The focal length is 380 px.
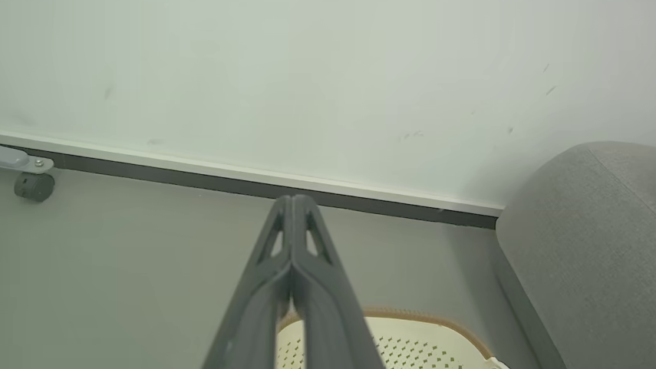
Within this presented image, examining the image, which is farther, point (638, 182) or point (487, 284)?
point (487, 284)

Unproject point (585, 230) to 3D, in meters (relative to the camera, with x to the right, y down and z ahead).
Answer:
(0.368, 0.066, 0.551)

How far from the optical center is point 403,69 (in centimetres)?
65.9

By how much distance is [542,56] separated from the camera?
26.21 inches

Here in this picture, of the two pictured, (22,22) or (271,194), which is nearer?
(22,22)

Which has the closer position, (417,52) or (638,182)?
(638,182)

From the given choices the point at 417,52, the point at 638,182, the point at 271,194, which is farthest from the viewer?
the point at 271,194

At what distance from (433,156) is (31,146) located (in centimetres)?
80.2

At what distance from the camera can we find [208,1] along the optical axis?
1.855ft

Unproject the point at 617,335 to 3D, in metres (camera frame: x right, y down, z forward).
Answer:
(0.361, 0.189, 0.475)

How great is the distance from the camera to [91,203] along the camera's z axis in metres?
0.668

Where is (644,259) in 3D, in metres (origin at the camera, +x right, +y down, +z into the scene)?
(0.390, 0.093, 0.475)

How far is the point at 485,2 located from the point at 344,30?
0.224 m

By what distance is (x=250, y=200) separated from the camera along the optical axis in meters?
0.790

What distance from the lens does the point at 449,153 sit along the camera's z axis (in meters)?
0.772

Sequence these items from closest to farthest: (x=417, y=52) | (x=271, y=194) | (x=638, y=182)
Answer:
(x=638, y=182)
(x=417, y=52)
(x=271, y=194)

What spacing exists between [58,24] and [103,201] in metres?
0.320

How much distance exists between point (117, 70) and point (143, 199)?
0.819 feet

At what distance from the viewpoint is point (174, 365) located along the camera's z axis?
0.495m

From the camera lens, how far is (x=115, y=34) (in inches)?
22.76

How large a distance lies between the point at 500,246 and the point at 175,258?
0.598m

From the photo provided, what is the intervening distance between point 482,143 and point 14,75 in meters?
0.886

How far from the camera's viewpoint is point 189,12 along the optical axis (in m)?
0.571
